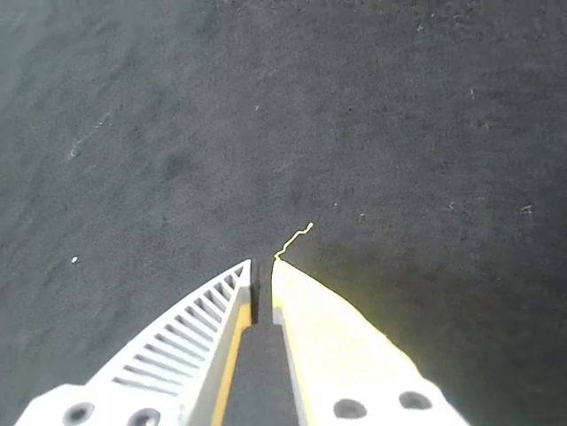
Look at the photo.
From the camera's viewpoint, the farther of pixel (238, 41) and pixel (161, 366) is pixel (238, 41).
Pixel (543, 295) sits 0.130 m from the camera.
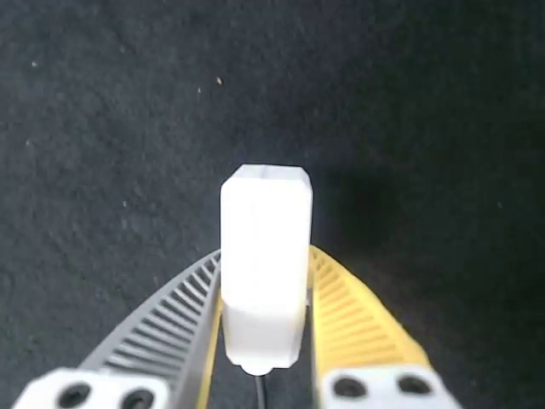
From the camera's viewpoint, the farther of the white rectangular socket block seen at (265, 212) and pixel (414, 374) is the white rectangular socket block seen at (265, 212).
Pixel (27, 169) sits 0.137 m from the camera.
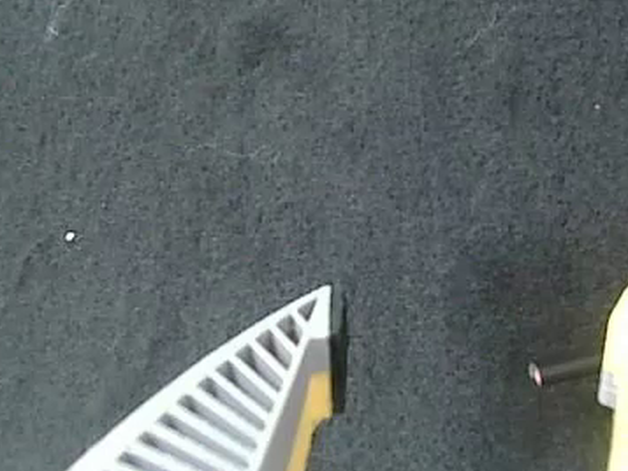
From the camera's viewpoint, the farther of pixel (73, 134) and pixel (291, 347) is pixel (73, 134).
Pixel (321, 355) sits 0.111 m from the camera.
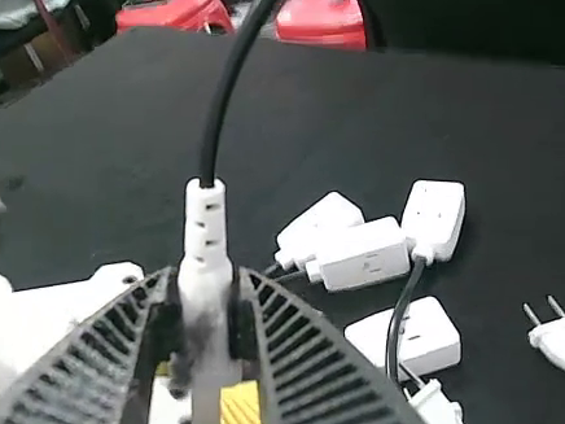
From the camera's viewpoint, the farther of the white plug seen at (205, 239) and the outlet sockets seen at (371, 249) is the outlet sockets.
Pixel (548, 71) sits 0.425 m from the camera.
